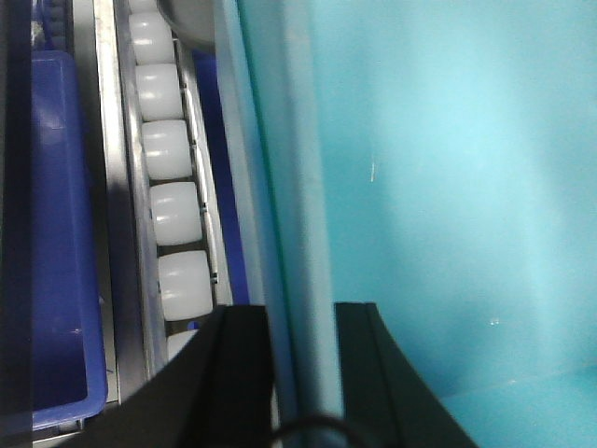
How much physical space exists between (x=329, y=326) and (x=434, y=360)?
144 mm

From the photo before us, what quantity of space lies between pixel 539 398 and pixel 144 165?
23.1 cm

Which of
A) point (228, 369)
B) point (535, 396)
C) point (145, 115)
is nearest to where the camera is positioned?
point (228, 369)

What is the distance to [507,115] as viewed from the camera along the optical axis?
0.21 m

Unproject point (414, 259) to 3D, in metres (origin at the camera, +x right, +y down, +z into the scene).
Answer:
(0.057, 0.025, 0.207)

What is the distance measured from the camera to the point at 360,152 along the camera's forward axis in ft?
0.68

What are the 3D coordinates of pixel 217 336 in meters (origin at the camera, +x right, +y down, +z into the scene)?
(-0.014, 0.027, 0.094)

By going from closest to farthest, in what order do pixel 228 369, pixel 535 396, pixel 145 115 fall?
pixel 228 369 → pixel 535 396 → pixel 145 115

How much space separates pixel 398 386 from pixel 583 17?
0.739ft

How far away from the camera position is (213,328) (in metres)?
0.10

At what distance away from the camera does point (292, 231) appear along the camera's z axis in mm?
87

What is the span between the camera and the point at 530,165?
21.5 cm

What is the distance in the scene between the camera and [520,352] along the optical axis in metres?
0.21

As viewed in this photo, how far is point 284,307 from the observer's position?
0.09m

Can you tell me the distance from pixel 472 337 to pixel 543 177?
8.1 cm

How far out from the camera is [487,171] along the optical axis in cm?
21.3

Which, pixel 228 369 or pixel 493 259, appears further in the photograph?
pixel 493 259

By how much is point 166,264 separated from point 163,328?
3.4 centimetres

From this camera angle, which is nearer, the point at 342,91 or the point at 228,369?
the point at 228,369

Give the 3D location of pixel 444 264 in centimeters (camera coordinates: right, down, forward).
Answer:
(7.1, 2.8, 20.9)

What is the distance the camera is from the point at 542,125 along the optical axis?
21.7cm

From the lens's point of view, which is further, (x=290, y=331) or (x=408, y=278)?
(x=408, y=278)

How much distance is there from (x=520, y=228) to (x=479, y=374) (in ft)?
0.23
